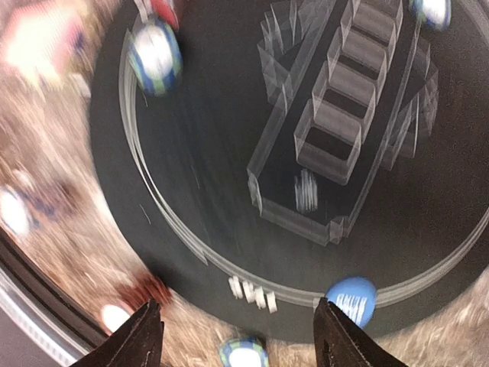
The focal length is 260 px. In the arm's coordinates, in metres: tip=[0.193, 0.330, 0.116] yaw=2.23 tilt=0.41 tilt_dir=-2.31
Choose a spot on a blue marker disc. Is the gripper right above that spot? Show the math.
Blue marker disc: at (354, 294)
Spot straight below the gripper: (248, 248)
Gap right in the image ≈ 0.084 m
Gap up in the image ≈ -0.040 m
Image right, in the arm's axes = (cos(yaw), sin(yaw)) = (cos(2.23), sin(2.23)) = (-0.612, 0.790)
Image up, in the arm's axes = (-sin(yaw), cos(yaw)) = (-0.790, -0.612)
Move = gap right * image right + gap up * image up = 0.084 * (-0.612, 0.790) + (-0.040) * (-0.790, -0.612) = (-0.020, 0.091) m
Goal = tip + move = (0.193, 0.330) + (-0.020, 0.091) = (0.173, 0.421) m
Length of the move = sqrt((-0.020)^2 + 0.091^2) = 0.093 m
Lined up (within 0.02 m)? 0.093 >= 0.02, so no
